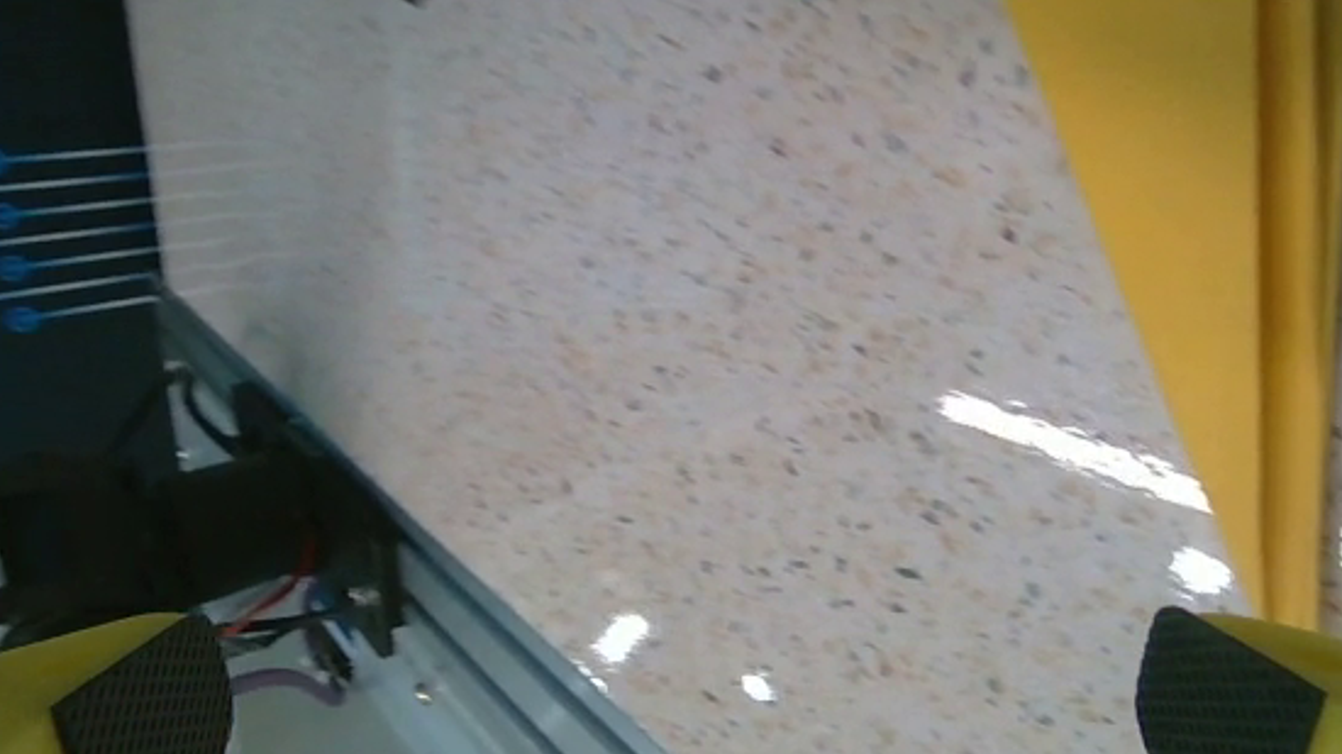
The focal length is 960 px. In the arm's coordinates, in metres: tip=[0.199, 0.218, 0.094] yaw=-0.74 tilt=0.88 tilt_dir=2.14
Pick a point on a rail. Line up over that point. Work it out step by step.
Rail: pixel (496, 684)
Spot straight below the gripper: (1122, 424)
Error right in the image: about -0.219 m
Error up in the image: about -0.170 m
Image right, in the arm's axes = (cos(yaw), sin(yaw)) = (cos(-0.74), sin(-0.74)) = (0.738, -0.674)
Image up, in the arm's axes = (-sin(yaw), cos(yaw)) = (0.674, 0.738)
Move = error right * image right + error up * image up = -0.219 * (0.738, -0.674) + (-0.170) * (0.674, 0.738) = (-0.276, 0.022) m
Goal = tip + move = (0.199, 0.218) + (-0.276, 0.022) = (-0.077, 0.240) m
Length of the move = sqrt((-0.276)^2 + 0.022^2) = 0.277 m
Lined up before moving (within 0.02 m)? 0.277 >= 0.02, so no
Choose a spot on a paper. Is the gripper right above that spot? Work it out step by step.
Paper: pixel (1157, 76)
Spot straight below the gripper: (1122, 424)
Error right in the image: about 0.000 m
Error up in the image: about 0.054 m
Image right, in the arm's axes = (cos(yaw), sin(yaw)) = (cos(-0.74), sin(-0.74)) = (0.738, -0.674)
Image up, in the arm's axes = (-sin(yaw), cos(yaw)) = (0.674, 0.738)
Move = error right * image right + error up * image up = 0.000 * (0.738, -0.674) + 0.054 * (0.674, 0.738) = (0.036, 0.040) m
Goal = tip + move = (0.199, 0.218) + (0.036, 0.040) = (0.235, 0.258) m
Length of the move = sqrt(0.036^2 + 0.040^2) = 0.054 m
Lined up (within 0.02 m)? 0.054 >= 0.02, so no
